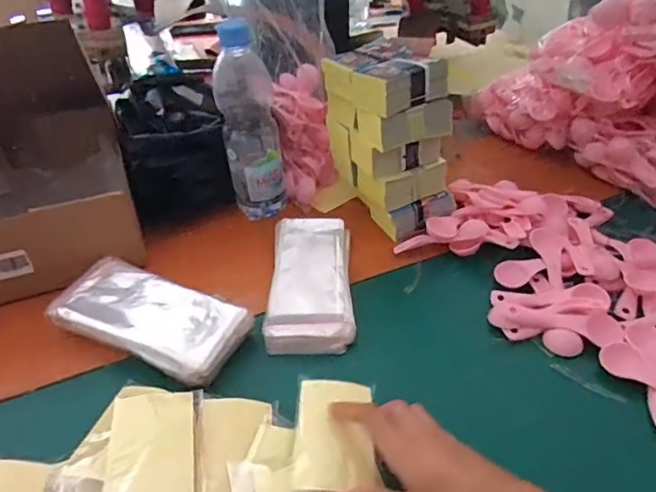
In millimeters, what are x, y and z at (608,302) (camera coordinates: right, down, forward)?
(282, 56, 492)

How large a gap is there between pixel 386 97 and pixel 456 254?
0.652 feet

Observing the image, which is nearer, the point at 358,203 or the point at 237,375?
the point at 237,375

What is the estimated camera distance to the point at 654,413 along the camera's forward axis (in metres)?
0.410

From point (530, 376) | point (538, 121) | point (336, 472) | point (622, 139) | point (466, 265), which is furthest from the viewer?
point (538, 121)

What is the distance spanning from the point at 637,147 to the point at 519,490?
1.785 ft

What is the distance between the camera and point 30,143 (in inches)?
27.76

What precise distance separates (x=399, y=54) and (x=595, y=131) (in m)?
0.316

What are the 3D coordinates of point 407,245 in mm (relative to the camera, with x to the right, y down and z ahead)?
(96, -1, 591)

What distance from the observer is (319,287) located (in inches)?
20.95

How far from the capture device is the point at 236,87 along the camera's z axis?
546 mm

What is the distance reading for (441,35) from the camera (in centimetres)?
107.3

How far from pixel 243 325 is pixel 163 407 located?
10.9 cm

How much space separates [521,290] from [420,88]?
249mm

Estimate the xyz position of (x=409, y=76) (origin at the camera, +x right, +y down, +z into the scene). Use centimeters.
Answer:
(8.7, -18.0, 52.6)

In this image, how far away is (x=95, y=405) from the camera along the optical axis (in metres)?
0.474

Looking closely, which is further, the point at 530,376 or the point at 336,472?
the point at 530,376

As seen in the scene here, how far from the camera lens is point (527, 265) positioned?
0.558 m

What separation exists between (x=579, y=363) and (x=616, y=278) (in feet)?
0.406

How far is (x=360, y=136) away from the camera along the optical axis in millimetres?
593

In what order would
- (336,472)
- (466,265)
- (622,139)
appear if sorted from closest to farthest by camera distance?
1. (336,472)
2. (466,265)
3. (622,139)

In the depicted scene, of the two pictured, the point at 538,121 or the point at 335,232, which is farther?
the point at 538,121

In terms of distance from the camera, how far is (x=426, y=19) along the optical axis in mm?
1116
